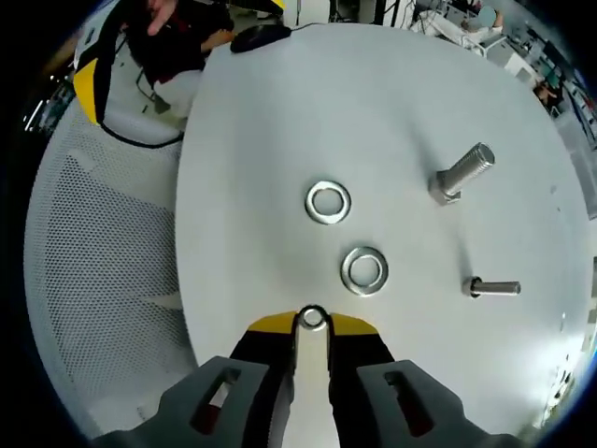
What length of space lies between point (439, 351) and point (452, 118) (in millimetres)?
253

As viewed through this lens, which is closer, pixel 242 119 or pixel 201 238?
pixel 201 238

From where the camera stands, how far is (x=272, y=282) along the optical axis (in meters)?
0.139

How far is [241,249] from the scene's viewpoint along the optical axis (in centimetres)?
14.8

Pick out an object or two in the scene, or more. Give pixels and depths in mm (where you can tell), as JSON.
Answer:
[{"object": "small silver bolt", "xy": [494, 287]}, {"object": "small silver metal washer", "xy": [313, 317], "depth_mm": 126}, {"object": "large silver hex-head bolt", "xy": [461, 177], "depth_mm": 105}]

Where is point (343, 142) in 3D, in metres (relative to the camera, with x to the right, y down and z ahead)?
(0.039, -0.072, 0.161)

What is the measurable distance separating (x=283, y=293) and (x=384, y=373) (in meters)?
0.097

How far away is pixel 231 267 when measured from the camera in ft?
0.476

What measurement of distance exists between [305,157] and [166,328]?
8.14 inches

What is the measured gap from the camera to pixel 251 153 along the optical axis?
16.8 centimetres

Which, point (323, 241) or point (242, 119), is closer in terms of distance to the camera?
point (323, 241)

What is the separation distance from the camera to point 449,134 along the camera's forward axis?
0.155 metres

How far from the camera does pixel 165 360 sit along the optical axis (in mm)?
126

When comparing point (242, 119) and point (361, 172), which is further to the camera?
point (242, 119)

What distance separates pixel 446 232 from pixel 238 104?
0.247m

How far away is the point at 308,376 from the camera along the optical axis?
118mm

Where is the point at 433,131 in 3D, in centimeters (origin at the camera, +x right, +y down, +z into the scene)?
(14.2, -10.0, 15.7)

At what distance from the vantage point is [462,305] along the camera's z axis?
0.115m
